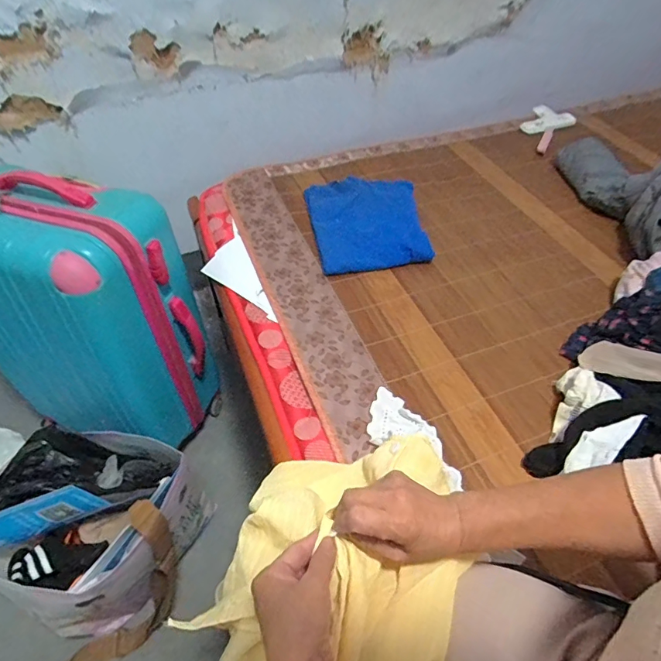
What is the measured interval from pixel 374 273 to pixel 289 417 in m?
0.328

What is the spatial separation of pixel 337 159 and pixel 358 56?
0.304 meters

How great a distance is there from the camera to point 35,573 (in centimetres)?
68.4

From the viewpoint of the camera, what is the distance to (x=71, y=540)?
2.424 ft

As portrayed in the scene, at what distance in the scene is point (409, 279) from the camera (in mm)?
833

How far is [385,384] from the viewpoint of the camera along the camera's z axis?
68.8cm

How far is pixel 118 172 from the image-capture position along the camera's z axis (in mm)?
1155

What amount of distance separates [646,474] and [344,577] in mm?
265

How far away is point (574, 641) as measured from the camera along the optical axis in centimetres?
37.0

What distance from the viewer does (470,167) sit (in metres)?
1.135

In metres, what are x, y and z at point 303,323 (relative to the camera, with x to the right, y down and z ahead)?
(-0.045, -0.011, 0.759)

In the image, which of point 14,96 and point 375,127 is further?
point 375,127

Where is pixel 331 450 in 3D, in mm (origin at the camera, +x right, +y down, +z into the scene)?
(2, 164, 615)

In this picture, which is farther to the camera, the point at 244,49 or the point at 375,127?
the point at 375,127

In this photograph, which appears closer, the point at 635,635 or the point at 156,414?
the point at 635,635

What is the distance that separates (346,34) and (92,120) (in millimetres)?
647

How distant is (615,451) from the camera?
535mm

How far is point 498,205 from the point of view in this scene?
100.8 cm

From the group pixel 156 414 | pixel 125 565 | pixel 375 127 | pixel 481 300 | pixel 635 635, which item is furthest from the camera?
pixel 375 127

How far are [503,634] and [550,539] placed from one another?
0.094m

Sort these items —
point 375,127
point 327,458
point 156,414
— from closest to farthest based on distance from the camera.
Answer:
point 327,458
point 156,414
point 375,127

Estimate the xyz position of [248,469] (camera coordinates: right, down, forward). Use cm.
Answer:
(-20.7, 35.0, 113.1)

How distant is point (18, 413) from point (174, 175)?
2.506 ft
